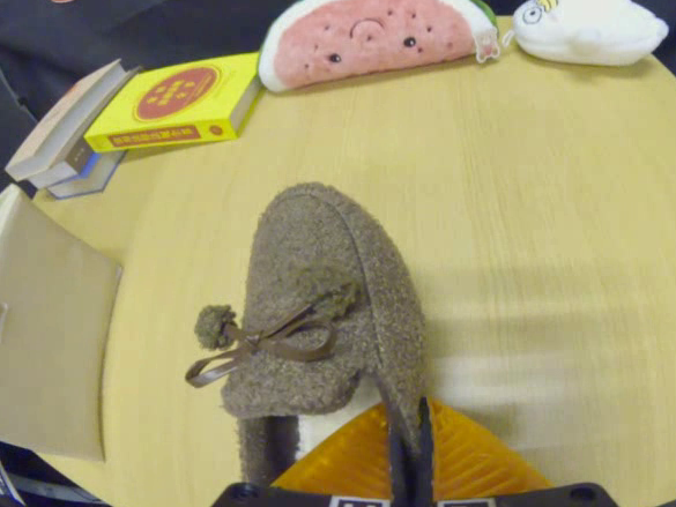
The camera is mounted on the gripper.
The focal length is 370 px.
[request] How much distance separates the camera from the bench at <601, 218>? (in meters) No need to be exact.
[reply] Around 0.24m.
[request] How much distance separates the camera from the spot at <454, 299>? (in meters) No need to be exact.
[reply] Around 0.25m.
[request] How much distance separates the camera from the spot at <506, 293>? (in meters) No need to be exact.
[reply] Around 0.24m.
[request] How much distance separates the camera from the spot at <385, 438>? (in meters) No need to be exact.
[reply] Around 0.11m.
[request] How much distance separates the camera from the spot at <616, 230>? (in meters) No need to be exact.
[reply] Around 0.24m.
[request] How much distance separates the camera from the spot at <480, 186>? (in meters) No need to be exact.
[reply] Around 0.29m.
